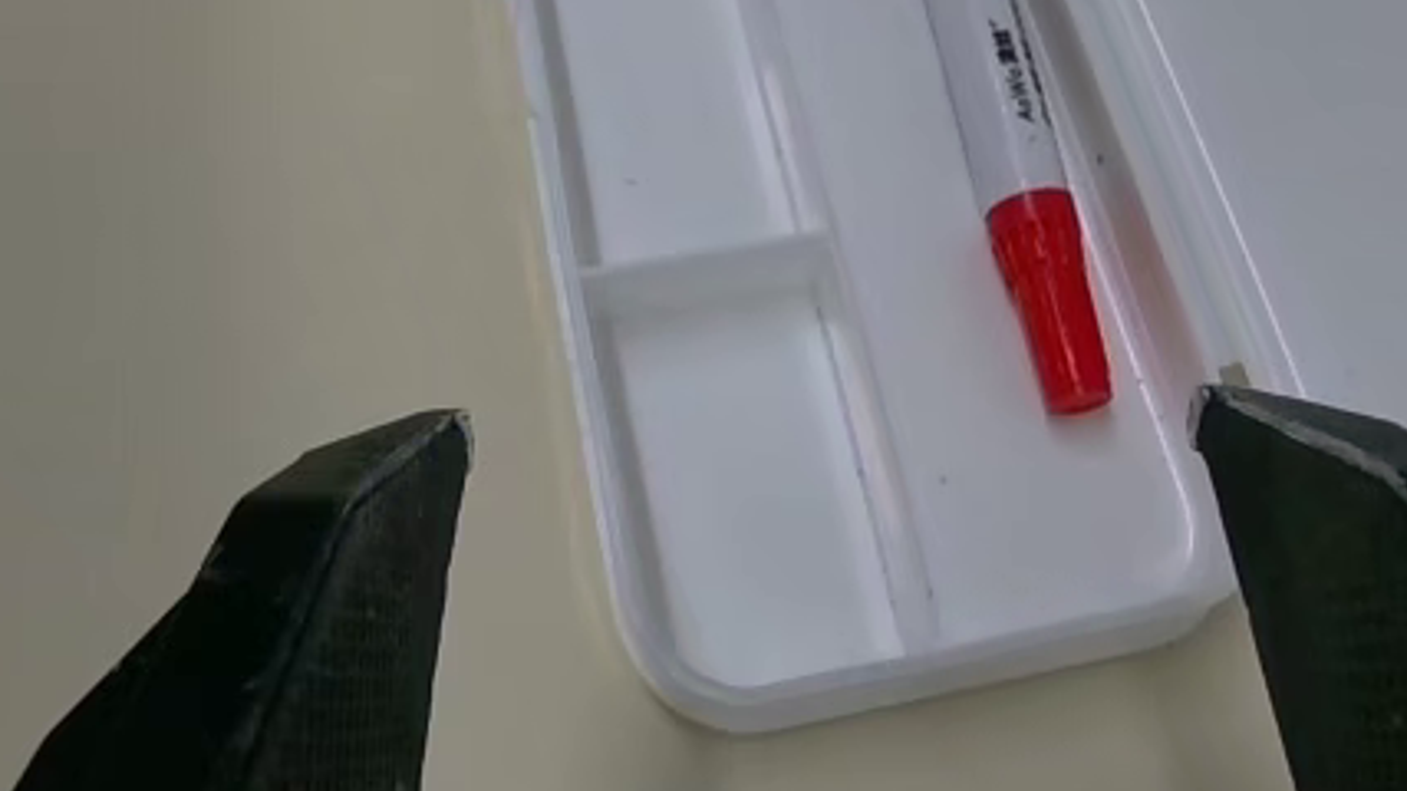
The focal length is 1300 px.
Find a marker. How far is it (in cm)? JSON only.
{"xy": [1003, 117], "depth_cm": 19.6}
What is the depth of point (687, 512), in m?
0.18
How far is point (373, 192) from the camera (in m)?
0.20
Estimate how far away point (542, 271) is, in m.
0.20
